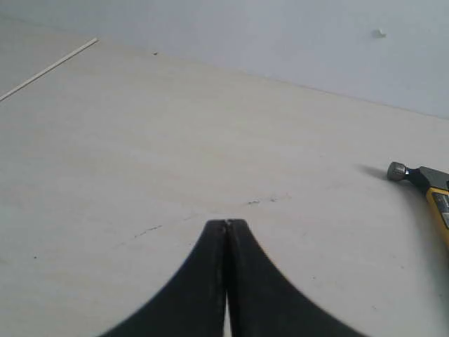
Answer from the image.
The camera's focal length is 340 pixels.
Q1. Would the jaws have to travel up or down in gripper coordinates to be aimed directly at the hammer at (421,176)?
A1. down

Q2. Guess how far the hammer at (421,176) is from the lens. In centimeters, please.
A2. approx. 44.0 cm

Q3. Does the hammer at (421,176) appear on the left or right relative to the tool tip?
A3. right

